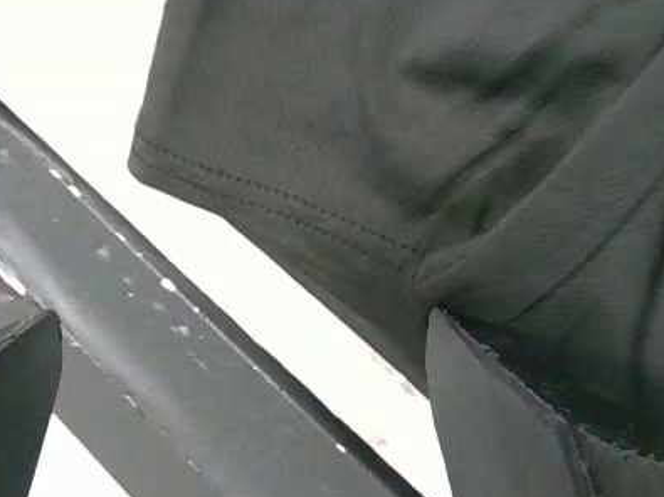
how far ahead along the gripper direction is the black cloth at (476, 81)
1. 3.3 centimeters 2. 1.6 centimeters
1. 3.3 centimeters
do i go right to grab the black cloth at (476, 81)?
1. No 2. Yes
2. Yes
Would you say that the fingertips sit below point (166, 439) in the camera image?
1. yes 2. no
2. no
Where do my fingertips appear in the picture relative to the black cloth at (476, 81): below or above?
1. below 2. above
1. below
